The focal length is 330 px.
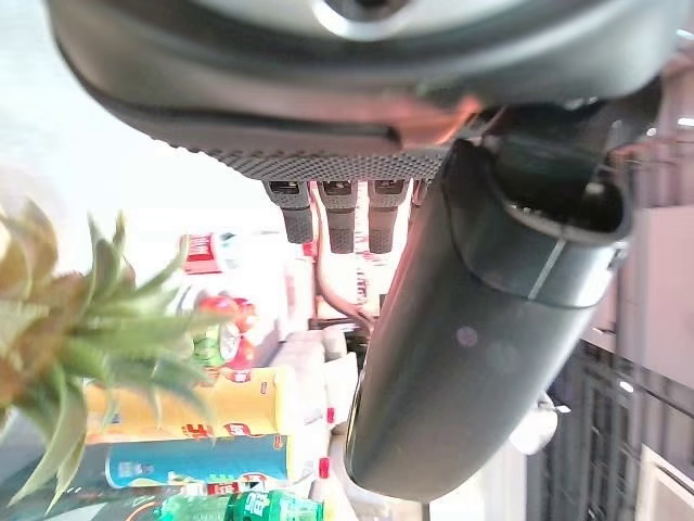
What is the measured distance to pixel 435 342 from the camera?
6.2cm

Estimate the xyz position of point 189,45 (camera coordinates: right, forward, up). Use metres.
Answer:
(-0.022, 0.041, 0.029)

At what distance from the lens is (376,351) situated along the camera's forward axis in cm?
7.8

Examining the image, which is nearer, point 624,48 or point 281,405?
point 624,48

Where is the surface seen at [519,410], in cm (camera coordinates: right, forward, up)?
(3.4, 7.0, -2.9)

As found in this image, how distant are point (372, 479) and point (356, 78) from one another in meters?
0.10

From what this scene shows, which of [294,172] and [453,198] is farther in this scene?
[294,172]

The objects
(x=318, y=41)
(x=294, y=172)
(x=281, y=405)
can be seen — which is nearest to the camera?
(x=318, y=41)

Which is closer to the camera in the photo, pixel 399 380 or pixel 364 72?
pixel 364 72

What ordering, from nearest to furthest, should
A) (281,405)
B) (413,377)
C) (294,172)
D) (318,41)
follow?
(318,41)
(413,377)
(294,172)
(281,405)

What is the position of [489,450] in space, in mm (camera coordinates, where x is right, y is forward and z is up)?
(31, 79, -43)

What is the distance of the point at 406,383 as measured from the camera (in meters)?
0.07

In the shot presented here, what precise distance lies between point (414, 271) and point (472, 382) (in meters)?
0.03

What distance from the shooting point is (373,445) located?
0.09 m

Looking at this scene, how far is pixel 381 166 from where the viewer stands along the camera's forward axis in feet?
0.27

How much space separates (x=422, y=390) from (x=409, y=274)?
0.03 meters

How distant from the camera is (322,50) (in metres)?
0.04

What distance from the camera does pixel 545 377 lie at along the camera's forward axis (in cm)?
6.4

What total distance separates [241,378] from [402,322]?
0.30 metres

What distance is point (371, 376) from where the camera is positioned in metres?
0.08

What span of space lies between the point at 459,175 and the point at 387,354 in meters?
0.04

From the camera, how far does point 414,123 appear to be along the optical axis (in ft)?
0.18
